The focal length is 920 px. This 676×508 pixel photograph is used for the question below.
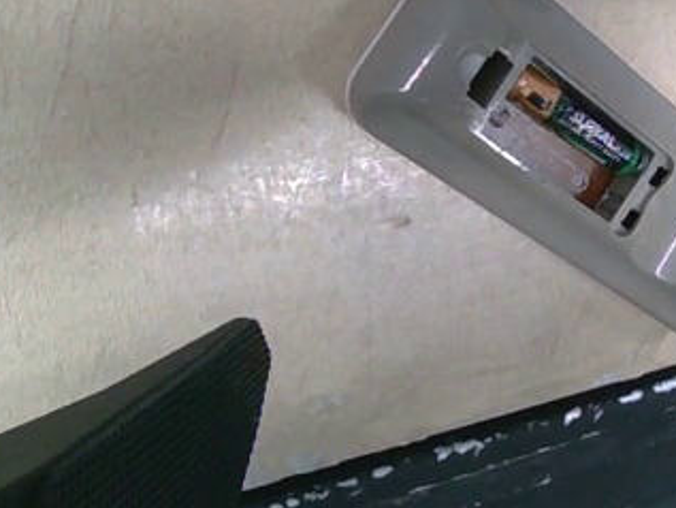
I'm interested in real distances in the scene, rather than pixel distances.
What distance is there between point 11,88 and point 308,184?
0.207ft

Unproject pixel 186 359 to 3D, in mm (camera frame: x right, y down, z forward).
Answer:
(-18, 13, 125)

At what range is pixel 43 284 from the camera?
210 millimetres

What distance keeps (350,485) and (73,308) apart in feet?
0.276

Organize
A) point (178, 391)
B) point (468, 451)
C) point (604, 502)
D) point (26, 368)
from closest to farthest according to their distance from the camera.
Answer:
point (178, 391) < point (26, 368) < point (468, 451) < point (604, 502)

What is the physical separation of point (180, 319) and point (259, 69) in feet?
0.194

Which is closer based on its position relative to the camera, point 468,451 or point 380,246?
point 380,246

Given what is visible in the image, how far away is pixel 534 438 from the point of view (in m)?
0.262

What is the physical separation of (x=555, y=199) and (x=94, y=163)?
101 millimetres

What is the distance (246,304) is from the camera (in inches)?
8.85

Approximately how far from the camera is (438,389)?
0.249 m

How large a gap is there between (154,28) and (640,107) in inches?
4.49

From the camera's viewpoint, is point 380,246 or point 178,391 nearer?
point 178,391

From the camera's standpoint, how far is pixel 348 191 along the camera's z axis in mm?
221

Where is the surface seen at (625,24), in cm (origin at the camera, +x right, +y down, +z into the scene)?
(7.4, -5.9, 22.6)

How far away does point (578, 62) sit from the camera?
0.206 metres

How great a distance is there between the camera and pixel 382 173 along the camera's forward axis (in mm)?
222

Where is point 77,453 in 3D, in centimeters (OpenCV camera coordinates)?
(-2.4, 1.9, 9.7)

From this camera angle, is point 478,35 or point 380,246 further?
point 380,246

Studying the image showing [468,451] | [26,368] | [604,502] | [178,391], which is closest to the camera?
[178,391]

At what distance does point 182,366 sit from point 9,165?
0.094m

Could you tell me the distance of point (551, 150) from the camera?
0.693 ft

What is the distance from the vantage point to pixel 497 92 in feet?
0.656
